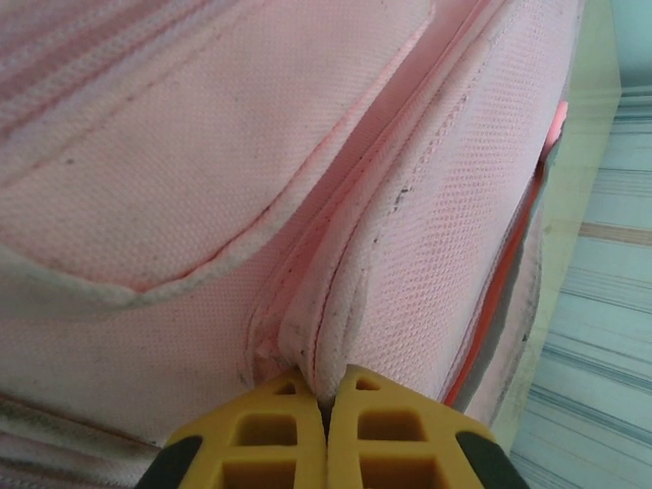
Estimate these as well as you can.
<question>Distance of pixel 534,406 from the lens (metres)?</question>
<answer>about 0.649 metres</answer>
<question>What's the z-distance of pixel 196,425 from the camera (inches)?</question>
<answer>about 2.7 inches</answer>
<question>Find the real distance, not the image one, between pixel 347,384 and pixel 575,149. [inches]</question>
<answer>about 23.8 inches</answer>
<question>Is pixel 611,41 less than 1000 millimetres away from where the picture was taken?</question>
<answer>yes</answer>
